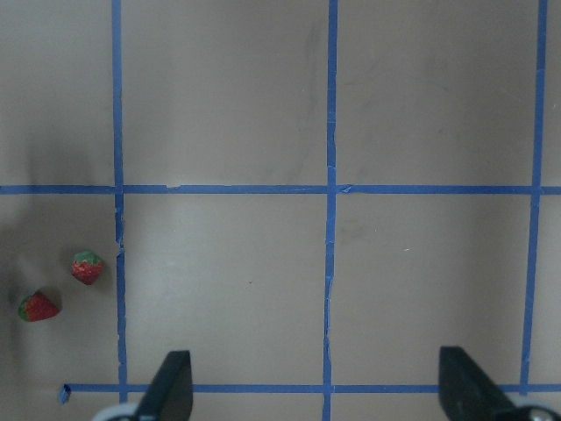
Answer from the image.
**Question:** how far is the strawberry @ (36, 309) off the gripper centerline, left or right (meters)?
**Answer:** left by 0.285

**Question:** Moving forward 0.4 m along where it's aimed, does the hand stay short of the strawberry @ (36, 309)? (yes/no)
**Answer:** no

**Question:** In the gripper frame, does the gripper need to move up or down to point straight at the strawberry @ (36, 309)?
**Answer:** down

